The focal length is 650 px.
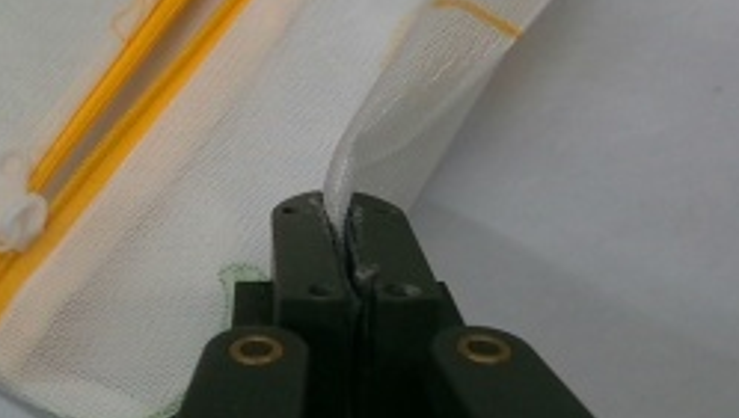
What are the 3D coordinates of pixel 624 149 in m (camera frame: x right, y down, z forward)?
(0.045, -0.010, 0.120)

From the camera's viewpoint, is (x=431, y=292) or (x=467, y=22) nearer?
(x=431, y=292)

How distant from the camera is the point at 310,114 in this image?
13.0 cm

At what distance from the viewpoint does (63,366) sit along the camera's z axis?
106mm

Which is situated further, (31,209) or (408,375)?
(31,209)

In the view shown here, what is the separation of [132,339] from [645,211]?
91mm

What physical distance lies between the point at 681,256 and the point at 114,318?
0.318 feet

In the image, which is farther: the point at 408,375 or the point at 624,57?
the point at 624,57

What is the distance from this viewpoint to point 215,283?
0.114m

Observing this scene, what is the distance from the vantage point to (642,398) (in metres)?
0.103

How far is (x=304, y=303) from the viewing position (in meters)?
0.075

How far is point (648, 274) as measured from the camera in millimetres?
110

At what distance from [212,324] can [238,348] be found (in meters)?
0.043

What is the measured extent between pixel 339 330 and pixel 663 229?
65mm

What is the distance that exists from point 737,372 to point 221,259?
0.085 meters

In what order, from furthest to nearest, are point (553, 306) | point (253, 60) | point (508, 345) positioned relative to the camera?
point (253, 60) → point (553, 306) → point (508, 345)

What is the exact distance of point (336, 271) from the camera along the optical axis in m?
0.082

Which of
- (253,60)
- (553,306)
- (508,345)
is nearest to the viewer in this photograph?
(508,345)

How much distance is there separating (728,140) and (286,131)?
79mm

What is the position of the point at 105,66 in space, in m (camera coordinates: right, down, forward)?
(-0.062, -0.034, 0.146)

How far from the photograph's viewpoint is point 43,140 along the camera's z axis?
141 millimetres

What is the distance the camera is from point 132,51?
0.147 m

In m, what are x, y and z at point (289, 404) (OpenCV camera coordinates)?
(-0.008, 0.019, 0.061)
